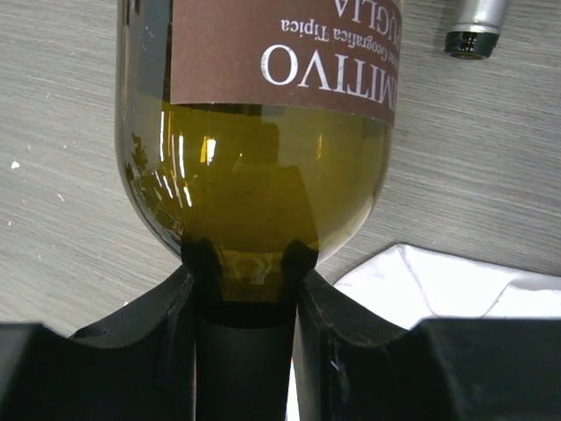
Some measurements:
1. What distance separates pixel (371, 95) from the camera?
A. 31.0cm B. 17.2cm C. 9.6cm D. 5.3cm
C
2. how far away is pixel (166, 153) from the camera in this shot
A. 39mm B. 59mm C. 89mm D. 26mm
C
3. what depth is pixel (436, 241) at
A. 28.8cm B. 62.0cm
A
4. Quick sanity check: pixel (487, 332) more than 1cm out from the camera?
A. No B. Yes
B
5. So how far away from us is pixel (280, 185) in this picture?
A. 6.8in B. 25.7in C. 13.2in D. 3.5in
D
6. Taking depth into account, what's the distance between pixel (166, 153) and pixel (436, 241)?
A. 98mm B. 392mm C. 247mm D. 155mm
C
